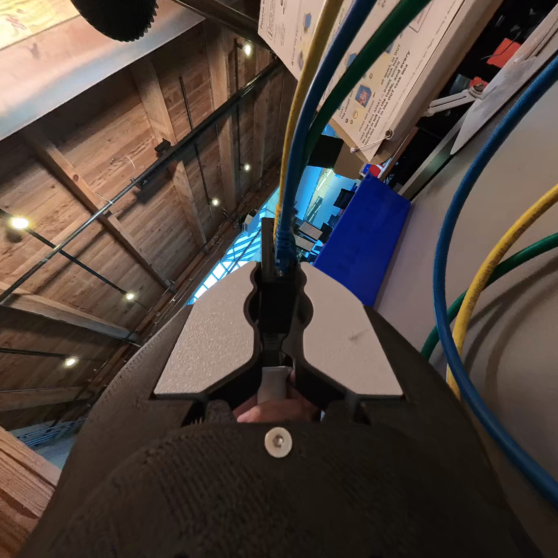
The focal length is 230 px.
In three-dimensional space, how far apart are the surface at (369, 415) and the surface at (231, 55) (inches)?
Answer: 195.0 inches
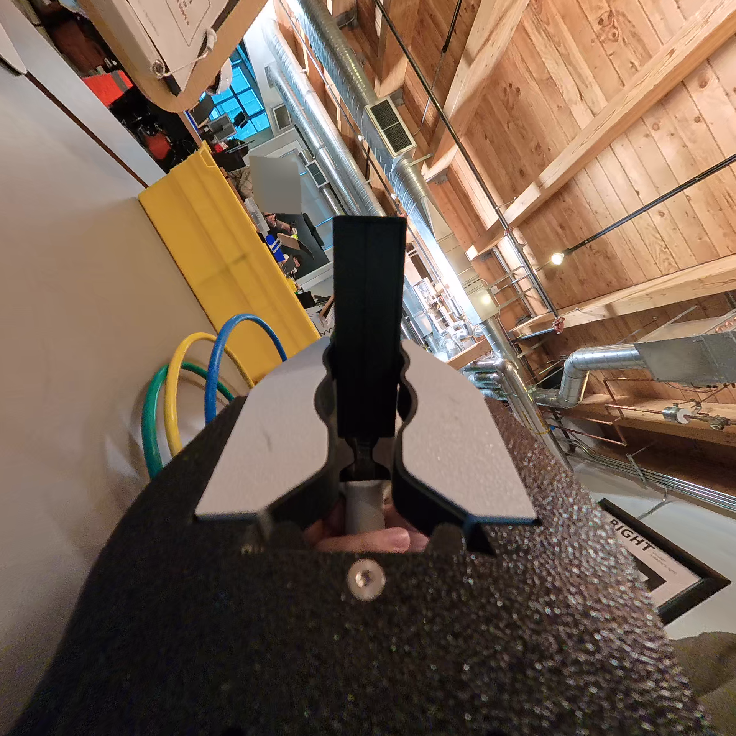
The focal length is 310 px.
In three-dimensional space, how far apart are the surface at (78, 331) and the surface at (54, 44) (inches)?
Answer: 194.3 inches
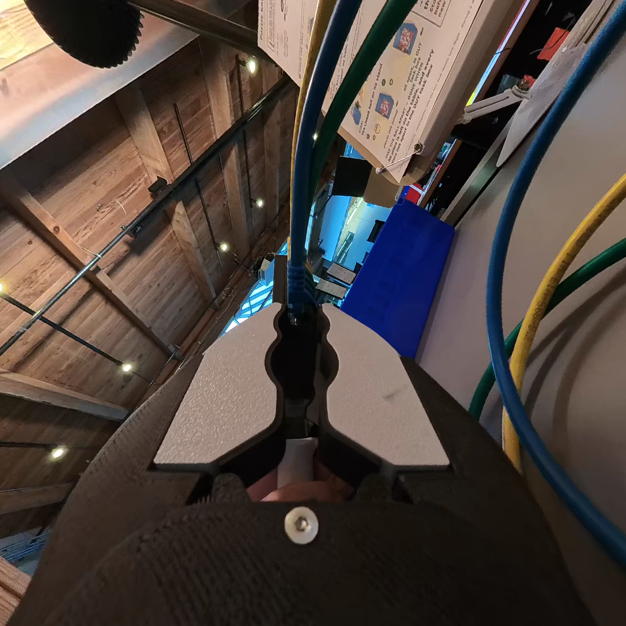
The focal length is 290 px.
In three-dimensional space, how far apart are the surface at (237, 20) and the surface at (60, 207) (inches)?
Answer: 117.1 inches
